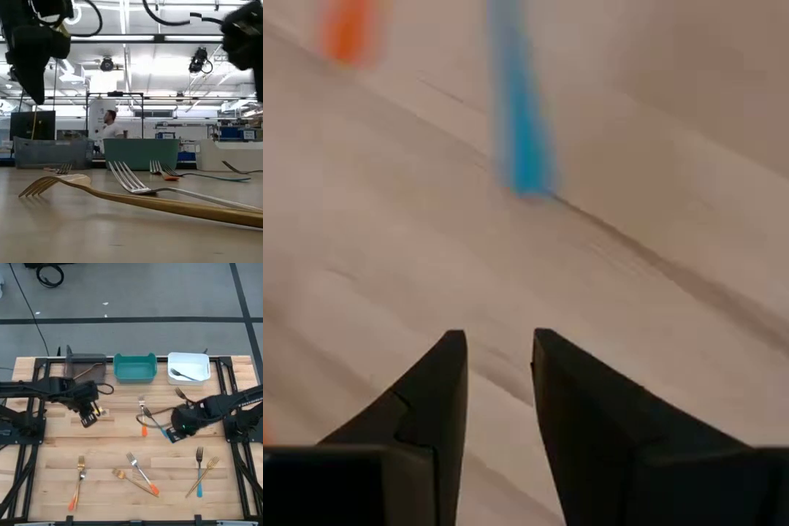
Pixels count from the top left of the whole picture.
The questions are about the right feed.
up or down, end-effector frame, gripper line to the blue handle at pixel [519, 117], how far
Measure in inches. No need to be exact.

Up: 2 in

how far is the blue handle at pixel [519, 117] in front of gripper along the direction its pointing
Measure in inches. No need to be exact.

About 4 in

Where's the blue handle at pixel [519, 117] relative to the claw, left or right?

Right

